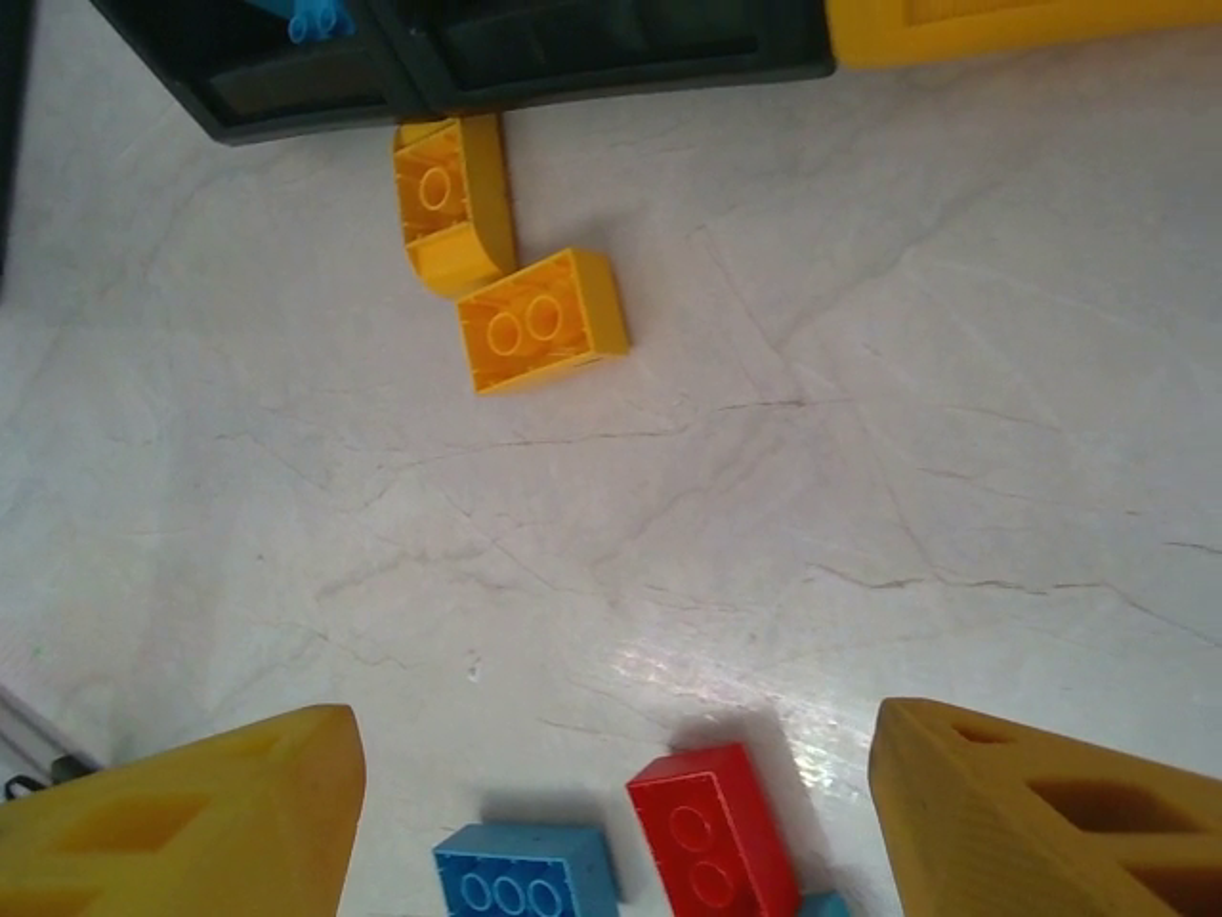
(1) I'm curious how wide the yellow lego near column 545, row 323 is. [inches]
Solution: Approx. 1.3 in.
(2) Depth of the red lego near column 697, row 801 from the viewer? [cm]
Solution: Approx. 21.1 cm.
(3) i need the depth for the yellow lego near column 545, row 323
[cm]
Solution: Approx. 22.6 cm.
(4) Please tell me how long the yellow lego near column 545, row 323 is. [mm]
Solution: Approx. 51 mm.
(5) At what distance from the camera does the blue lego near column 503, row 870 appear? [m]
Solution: Approx. 0.259 m.
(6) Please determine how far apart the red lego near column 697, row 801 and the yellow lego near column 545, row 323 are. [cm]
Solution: Approx. 14.5 cm.
